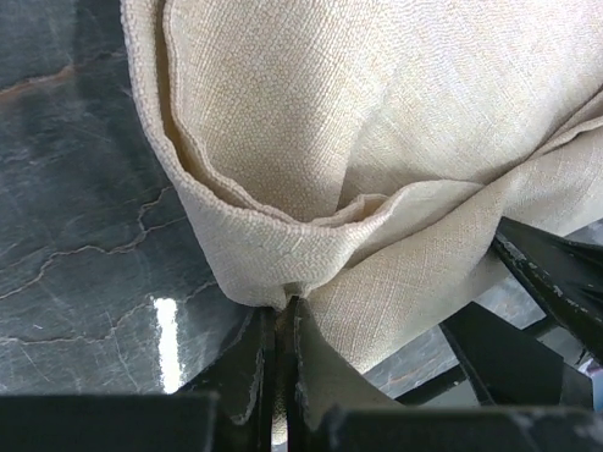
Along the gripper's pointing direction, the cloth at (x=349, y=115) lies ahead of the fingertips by three centimetres.
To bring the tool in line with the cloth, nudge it right.
